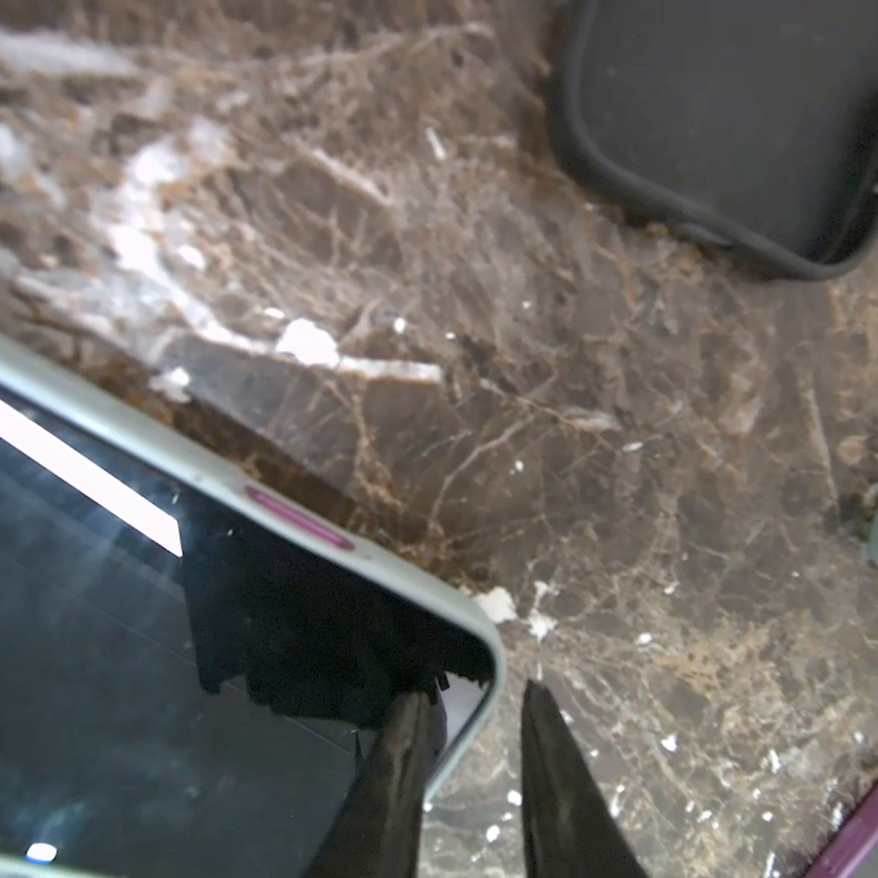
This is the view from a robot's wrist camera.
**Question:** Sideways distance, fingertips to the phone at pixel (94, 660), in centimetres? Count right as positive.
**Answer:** -6.0

